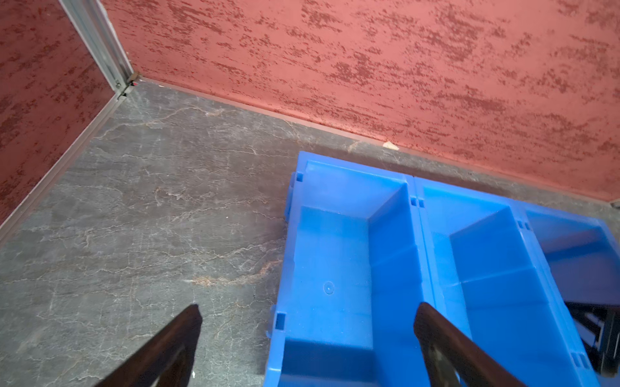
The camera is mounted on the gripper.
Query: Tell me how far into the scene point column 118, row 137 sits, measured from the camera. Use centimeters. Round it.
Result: around 35 centimeters
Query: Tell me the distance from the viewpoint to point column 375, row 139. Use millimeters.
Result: around 491 millimeters
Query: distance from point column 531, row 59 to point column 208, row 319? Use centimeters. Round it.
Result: around 56 centimeters
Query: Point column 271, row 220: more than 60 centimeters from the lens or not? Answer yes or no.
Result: no
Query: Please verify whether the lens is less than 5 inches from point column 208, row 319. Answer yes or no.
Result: no
